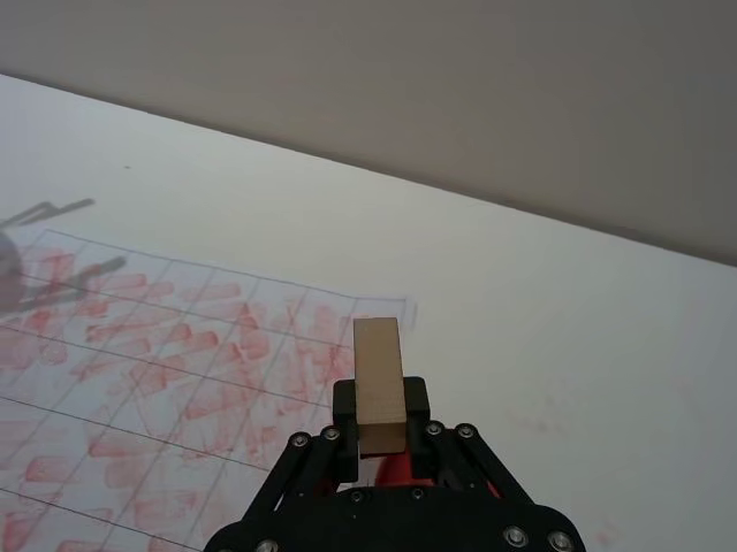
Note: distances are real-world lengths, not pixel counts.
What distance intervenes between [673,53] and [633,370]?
174 mm

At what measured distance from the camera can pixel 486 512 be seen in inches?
4.01

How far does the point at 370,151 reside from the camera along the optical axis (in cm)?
35.1

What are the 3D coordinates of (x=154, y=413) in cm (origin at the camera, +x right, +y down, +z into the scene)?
(-10.4, 6.6, 21.6)

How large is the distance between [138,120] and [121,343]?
22.8 centimetres

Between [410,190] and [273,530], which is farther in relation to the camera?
[410,190]

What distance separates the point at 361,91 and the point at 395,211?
0.293 feet

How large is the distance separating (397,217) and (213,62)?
0.638 feet

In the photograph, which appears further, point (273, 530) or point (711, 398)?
point (711, 398)

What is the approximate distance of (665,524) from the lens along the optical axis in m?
0.198

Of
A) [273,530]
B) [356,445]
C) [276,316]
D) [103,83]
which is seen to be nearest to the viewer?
[273,530]

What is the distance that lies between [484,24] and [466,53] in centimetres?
1.9

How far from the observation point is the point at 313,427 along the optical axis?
21.6cm

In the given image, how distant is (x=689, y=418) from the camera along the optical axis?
23.2 centimetres

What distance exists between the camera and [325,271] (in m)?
0.283

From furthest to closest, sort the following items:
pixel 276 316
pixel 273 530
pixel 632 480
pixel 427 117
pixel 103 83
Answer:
pixel 103 83
pixel 427 117
pixel 276 316
pixel 632 480
pixel 273 530

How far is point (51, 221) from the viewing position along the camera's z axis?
0.302 metres

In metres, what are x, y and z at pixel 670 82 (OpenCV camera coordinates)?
(0.168, -0.109, 0.251)

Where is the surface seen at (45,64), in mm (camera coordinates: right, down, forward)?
(-297, -193, 408)

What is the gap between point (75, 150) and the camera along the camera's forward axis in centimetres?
35.2

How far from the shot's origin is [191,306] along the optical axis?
26.1cm

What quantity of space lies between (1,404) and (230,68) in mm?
270

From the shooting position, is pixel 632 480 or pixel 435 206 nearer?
pixel 632 480
